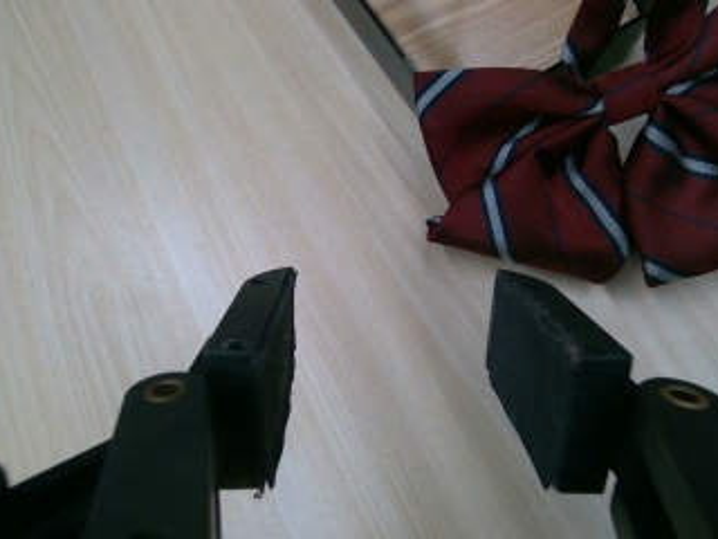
Prompt: Which object lies further away from the lens, pixel <106, 90> or pixel <68, 443>?
Response: pixel <106, 90>

Prompt: How far does pixel <402, 88> sit from pixel <52, 57>? [millimeters]
Response: 186 millimetres

Prompt: Could you estimate how much farther pixel <52, 57> is from the camera than pixel <402, 88>? [millimeters]
Response: 36 millimetres

Prompt: Is it pixel <413, 68> or pixel <571, 459> that's closer to the camera?
Response: pixel <571, 459>

Prompt: How far is pixel <68, 443> away from pixel <571, 459>? [millimeters]
Response: 198 millimetres

Prompt: Estimate the distance that separates pixel <106, 90> and pixel <84, 324>. [millimeters]
Response: 117 millimetres

Prompt: Distance of pixel <84, 324> from camera < 100 millimetres? Yes or no?
Response: no

